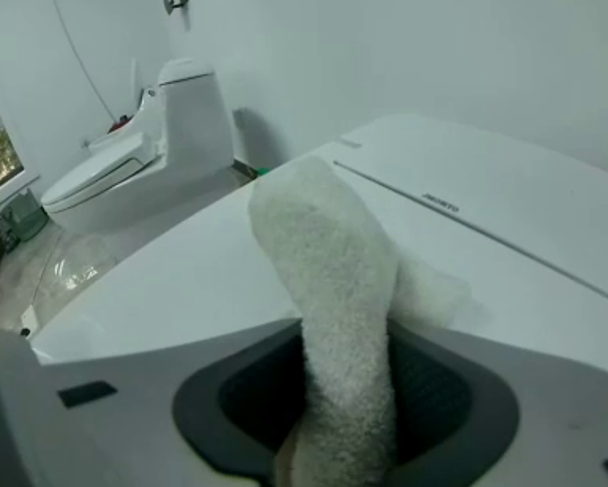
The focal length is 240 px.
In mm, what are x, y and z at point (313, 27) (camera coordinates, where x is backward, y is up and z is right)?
(-439, 519, 2)

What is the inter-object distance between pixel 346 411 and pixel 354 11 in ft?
1.953

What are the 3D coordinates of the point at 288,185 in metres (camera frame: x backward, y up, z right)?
(-0.117, 0.028, -0.008)

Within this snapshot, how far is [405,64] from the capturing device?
340 mm

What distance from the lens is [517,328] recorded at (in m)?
0.102

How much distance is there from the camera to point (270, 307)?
161mm

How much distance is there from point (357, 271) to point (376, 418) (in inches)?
2.37

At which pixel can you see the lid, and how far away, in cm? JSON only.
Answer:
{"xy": [172, 264], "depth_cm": 21.0}

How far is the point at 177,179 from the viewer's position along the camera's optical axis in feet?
2.362

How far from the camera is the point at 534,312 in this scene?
10.2cm

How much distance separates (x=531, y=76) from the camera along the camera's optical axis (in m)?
0.193

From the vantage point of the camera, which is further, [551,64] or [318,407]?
[551,64]

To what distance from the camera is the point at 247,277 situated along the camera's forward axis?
18.2 centimetres

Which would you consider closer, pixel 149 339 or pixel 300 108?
pixel 149 339

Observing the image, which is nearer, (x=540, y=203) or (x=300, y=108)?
(x=540, y=203)

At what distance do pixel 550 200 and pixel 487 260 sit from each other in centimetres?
10.4

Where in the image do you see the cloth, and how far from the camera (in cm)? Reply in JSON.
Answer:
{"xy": [334, 312], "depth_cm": 9.4}

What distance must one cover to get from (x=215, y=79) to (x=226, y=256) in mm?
677

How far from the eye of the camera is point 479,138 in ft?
0.753
